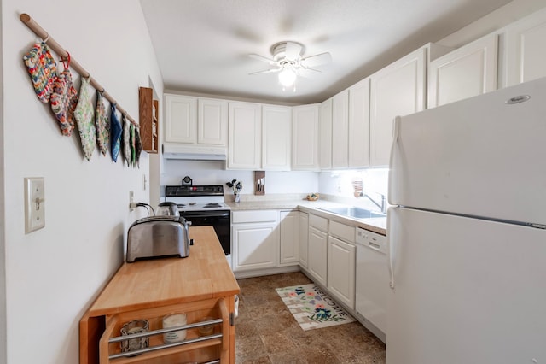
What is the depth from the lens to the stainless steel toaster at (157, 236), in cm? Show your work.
Edge pixels: (127, 239), (190, 239)
Actual span across the line of sight ≈ 33.5 cm
Apparent span = 190 - 127 = 63 px
Focal length ≈ 250 px
Distance from the camera = focal length · actual span / apparent span = 250 · 33.5 / 63 = 132.9 cm
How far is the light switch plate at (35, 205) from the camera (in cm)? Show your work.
Edge pixels: (34, 177), (35, 231)
Actual span across the line of sight ≈ 11.7 cm
Apparent span = √((35 - 34)² + (231 - 177)²) = 54 px
Distance from the camera = focal length · actual span / apparent span = 250 · 11.7 / 54 = 54.2 cm
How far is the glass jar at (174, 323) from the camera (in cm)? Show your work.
Edge pixels: (174, 313), (174, 342)
Actual span across the line of sight ≈ 10.6 cm
Apparent span = 342 - 313 = 29 px
Distance from the camera = focal length · actual span / apparent span = 250 · 10.6 / 29 = 91.4 cm
